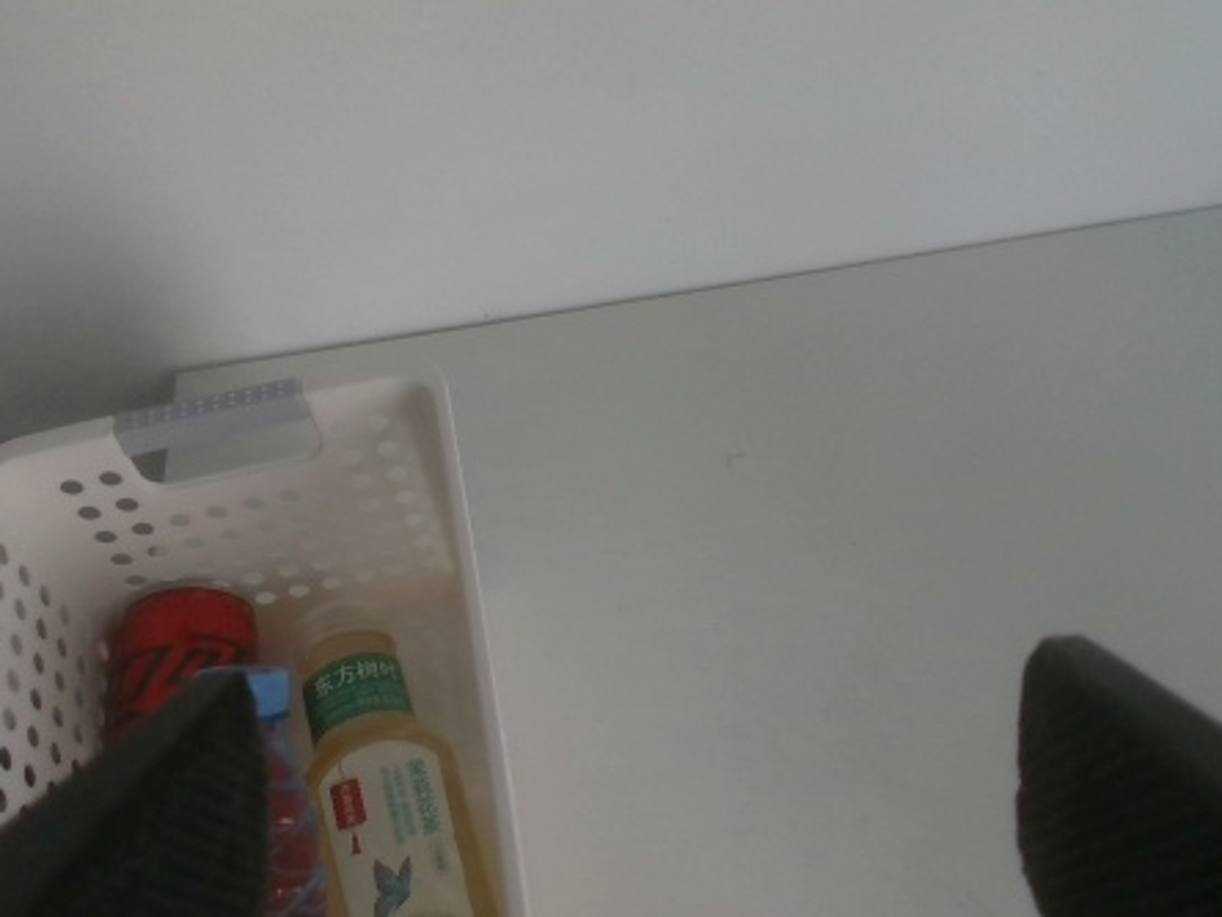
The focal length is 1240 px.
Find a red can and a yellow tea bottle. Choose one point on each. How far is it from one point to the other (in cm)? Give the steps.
Red can: pixel (174, 651), depth ~ 51.0 cm
Yellow tea bottle: pixel (383, 794), depth ~ 45.4 cm
Difference across the image ~ 10.5 cm
Depth difference = 51.0 - 45.4 = 5.6 cm
Straight-line distance = sqrt(difference across the image**2 + depth difference**2) = sqrt(10.5**2 + 5.6**2) = 11.9 cm
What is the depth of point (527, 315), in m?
0.68
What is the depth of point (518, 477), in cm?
61.6
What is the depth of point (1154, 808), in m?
0.09
